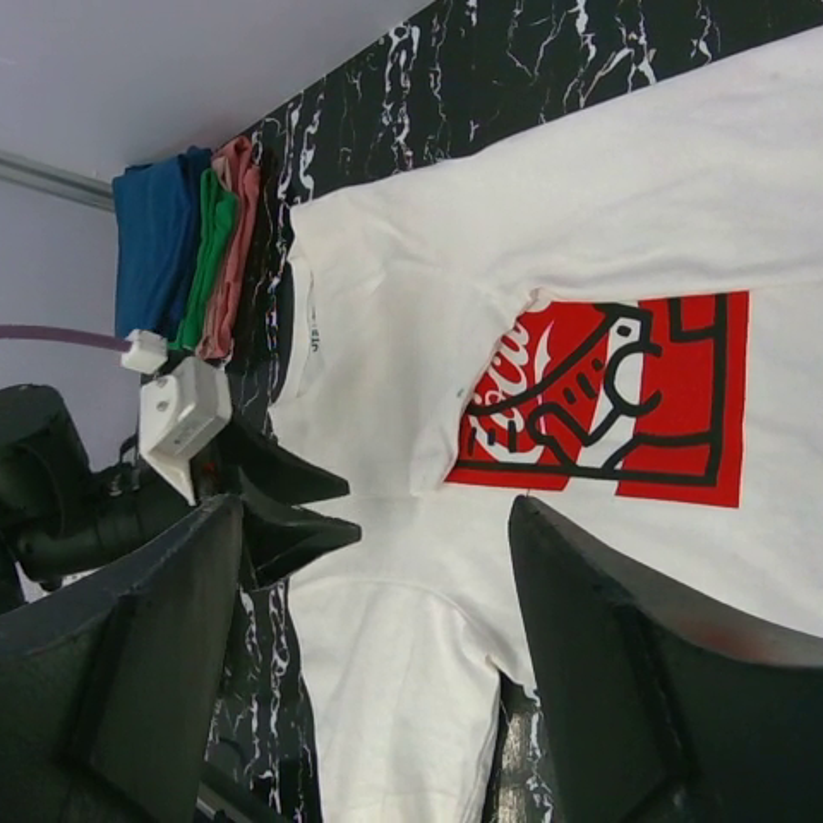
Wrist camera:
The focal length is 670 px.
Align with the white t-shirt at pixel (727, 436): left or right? Right.
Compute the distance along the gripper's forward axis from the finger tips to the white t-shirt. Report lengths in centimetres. 13.4 cm.
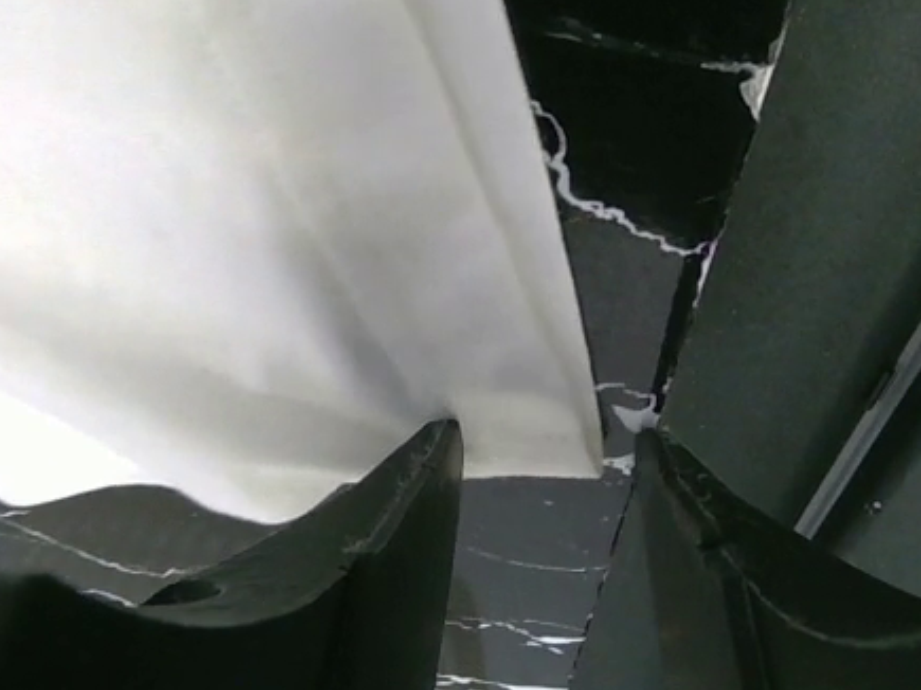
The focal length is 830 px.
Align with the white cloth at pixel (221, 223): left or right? Left.
